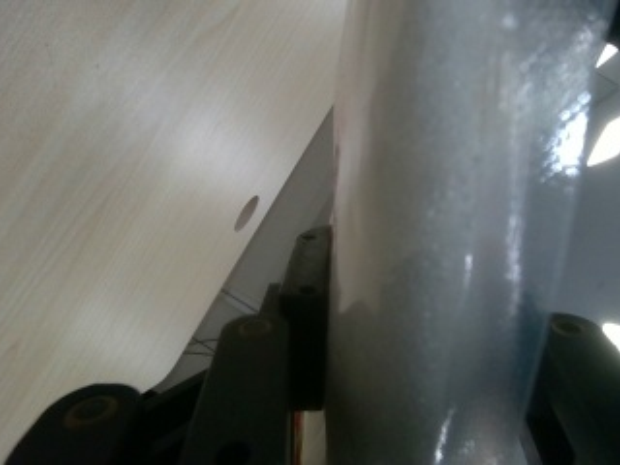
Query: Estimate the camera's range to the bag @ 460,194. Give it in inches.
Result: around 2.3 inches
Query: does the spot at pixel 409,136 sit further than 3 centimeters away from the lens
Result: yes
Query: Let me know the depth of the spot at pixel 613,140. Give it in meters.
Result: around 3.162 meters
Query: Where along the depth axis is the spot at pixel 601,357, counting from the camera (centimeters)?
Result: around 6.3 centimeters
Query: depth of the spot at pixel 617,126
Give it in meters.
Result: around 3.172 meters
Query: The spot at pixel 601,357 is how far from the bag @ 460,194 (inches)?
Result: around 1.4 inches
